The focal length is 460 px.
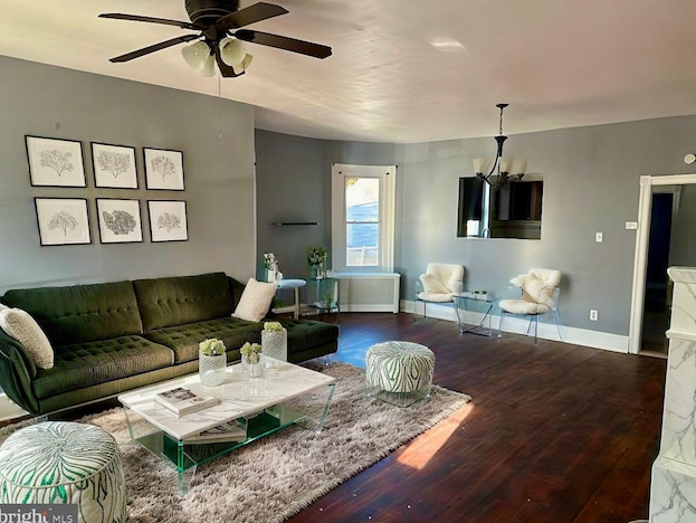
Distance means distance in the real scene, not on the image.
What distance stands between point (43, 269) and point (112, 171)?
3.15ft

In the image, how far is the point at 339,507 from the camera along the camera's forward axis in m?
2.30

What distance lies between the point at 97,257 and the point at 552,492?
3709 mm

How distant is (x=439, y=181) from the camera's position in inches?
263

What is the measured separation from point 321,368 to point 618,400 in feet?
8.34

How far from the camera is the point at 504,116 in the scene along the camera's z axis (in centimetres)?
492

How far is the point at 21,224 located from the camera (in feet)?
11.2

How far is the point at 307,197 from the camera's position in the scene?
263 inches

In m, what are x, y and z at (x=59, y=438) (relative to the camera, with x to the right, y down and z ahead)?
(-1.32, 0.81, 2.09)

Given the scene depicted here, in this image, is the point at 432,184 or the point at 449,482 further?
the point at 432,184

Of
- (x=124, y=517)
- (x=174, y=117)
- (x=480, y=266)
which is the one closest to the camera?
(x=124, y=517)

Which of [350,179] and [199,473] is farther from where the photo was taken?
[350,179]

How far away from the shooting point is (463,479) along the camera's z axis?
2569 mm

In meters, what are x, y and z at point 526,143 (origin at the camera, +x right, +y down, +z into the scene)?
(2.27, -1.50, 5.81)

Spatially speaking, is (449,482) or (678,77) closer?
(449,482)

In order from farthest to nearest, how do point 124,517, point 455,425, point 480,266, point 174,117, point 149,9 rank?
point 480,266, point 174,117, point 455,425, point 149,9, point 124,517

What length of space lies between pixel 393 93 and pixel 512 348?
10.2 feet

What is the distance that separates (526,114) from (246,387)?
3911 mm

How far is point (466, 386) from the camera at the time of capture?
3.98 metres

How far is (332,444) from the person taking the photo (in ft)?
9.45

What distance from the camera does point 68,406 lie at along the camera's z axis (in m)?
2.96

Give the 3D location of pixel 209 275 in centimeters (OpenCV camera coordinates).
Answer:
(-137, 14, 452)

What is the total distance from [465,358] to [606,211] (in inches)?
93.7
